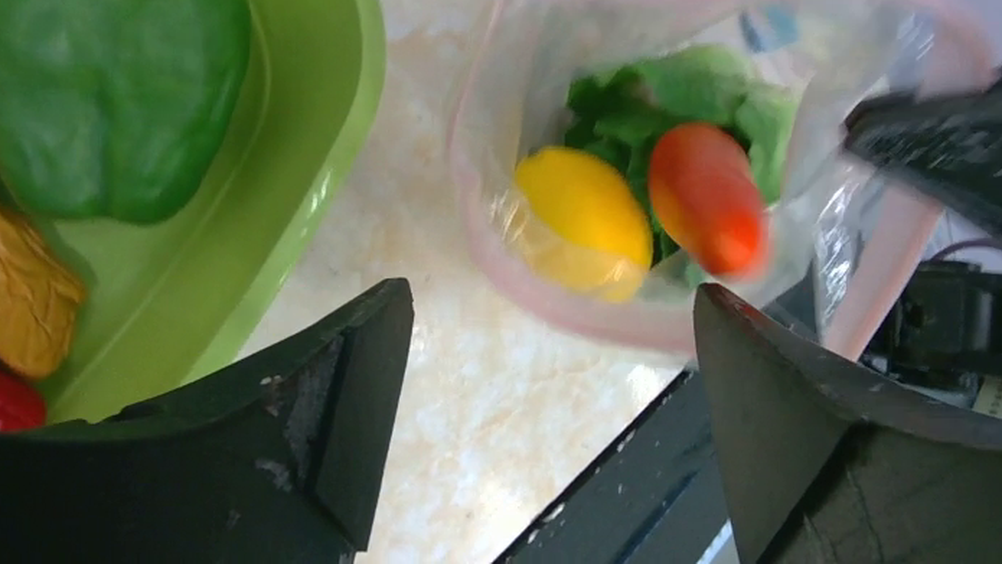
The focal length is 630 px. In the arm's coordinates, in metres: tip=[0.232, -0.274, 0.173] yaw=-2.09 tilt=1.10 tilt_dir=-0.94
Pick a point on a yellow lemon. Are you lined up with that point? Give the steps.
Yellow lemon: at (581, 204)
Going straight down, the gripper lands at: (323, 284)
Gap right in the image ≈ 0.082 m
Gap up in the image ≈ 0.034 m
Image right, in the arm's axes = (cos(yaw), sin(yaw)) = (cos(-2.09), sin(-2.09)) = (-0.496, -0.868)
Image up, in the arm's axes = (-sin(yaw), cos(yaw)) = (0.868, -0.496)
Move = gap right · image right + gap up · image up = 0.082 · (-0.496, -0.868) + 0.034 · (0.868, -0.496) = (-0.011, -0.088) m
Goal = tip + move = (0.232, -0.274) + (-0.011, -0.088) = (0.221, -0.362) m
Length of the move = √((-0.011)² + (-0.088)²) = 0.089 m
Lined up (within 0.02 m)? 0.089 ≥ 0.02, so no
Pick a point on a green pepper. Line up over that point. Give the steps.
Green pepper: at (100, 67)
Going straight down, the gripper lands at: (323, 284)
Gap right in the image ≈ -0.086 m
Gap up in the image ≈ 0.062 m
Image right, in the arm's axes = (cos(yaw), sin(yaw)) = (cos(-2.09), sin(-2.09)) = (-0.496, -0.868)
Image up, in the arm's axes = (-sin(yaw), cos(yaw)) = (0.868, -0.496)
Move = gap right · image right + gap up · image up = -0.086 · (-0.496, -0.868) + 0.062 · (0.868, -0.496) = (0.096, 0.044) m
Goal = tip + move = (0.232, -0.274) + (0.096, 0.044) = (0.328, -0.230) m
Length of the move = √(0.096² + 0.044²) = 0.106 m
Lined up before moving (within 0.02 m)? 0.106 ≥ 0.02, so no
